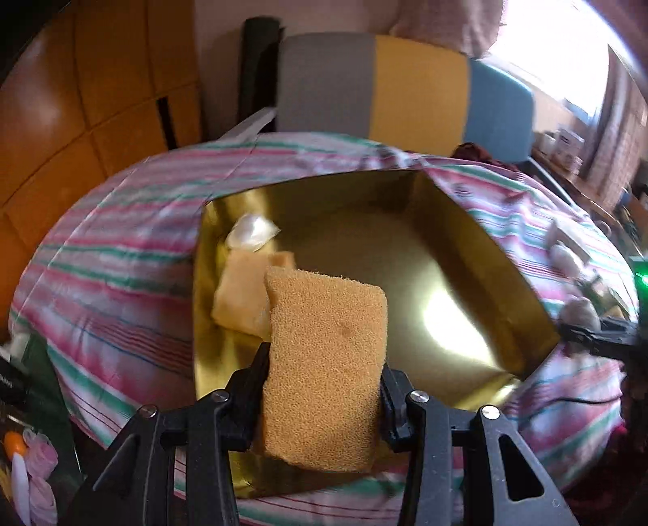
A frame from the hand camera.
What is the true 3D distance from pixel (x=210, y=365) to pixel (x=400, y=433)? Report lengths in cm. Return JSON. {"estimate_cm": 13.4}
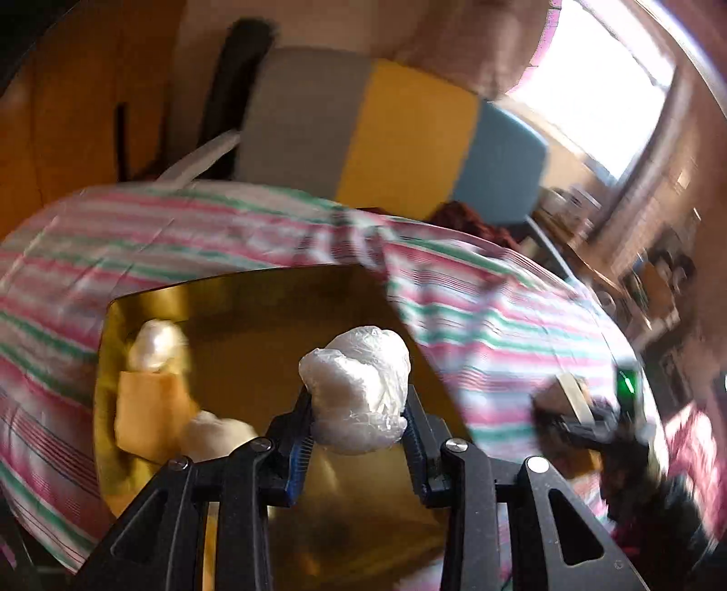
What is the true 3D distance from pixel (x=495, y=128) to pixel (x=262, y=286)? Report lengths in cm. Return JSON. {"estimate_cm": 97.7}
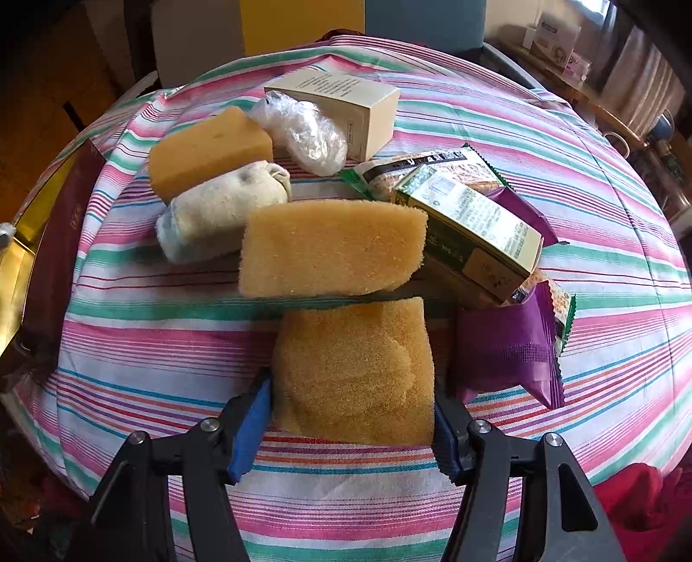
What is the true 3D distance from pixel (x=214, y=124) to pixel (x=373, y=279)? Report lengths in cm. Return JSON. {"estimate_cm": 15.1}
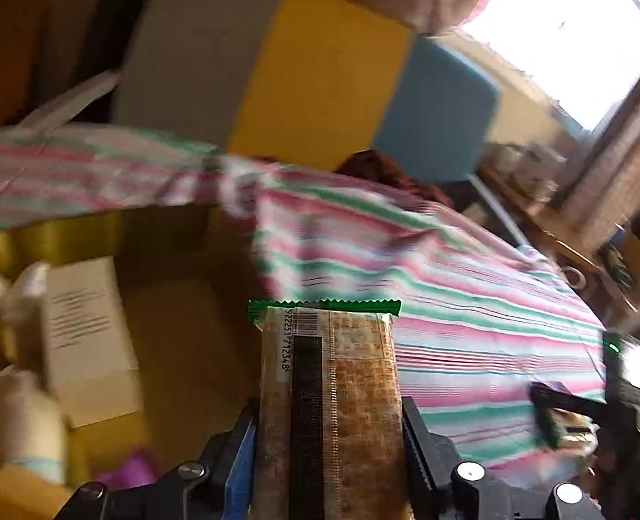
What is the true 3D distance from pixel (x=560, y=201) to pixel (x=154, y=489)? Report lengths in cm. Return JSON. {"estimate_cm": 190.1}
